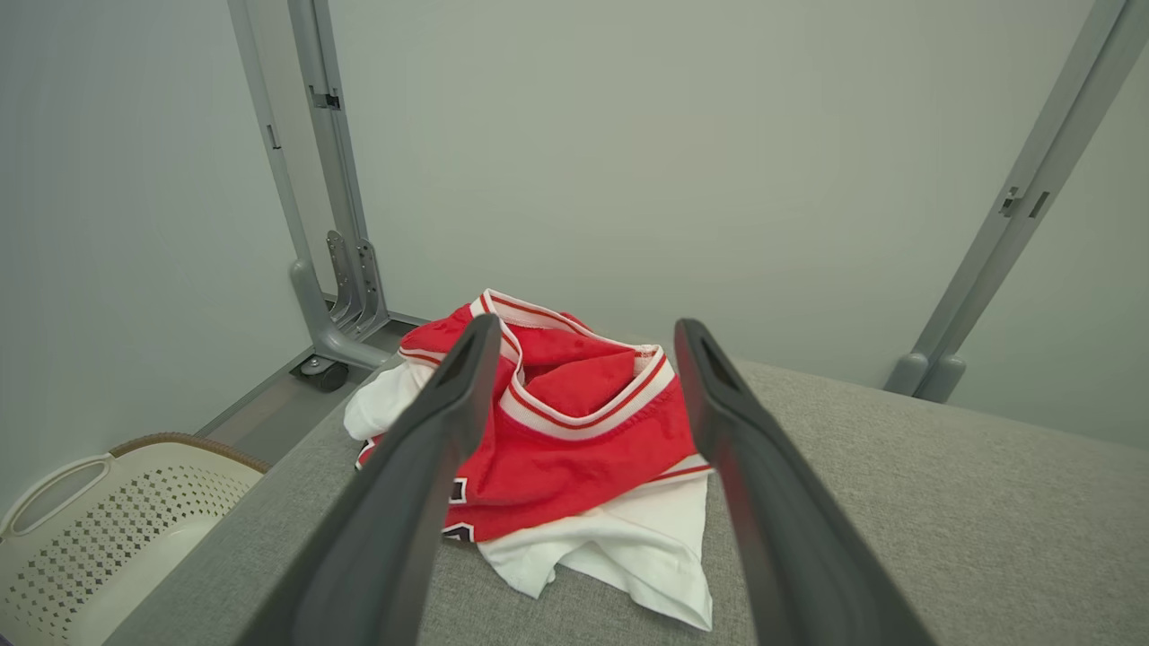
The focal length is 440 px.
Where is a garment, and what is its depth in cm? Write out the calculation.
Pixel: (574, 440)
Opposite edges: (507, 583), (590, 329)
Size in pixels = sqrt((590 - 507)^2 + (583 - 329)^2) = 267 px
True size ≈ 14.7 cm
Distance = focal length * true size / size in pixels = 440 * 14.7 / 267 = 24.2 cm
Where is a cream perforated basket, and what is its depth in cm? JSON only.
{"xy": [99, 520], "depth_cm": 41.9}
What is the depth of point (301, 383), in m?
0.707
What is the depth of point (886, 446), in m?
0.297
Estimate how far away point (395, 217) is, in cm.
69.8
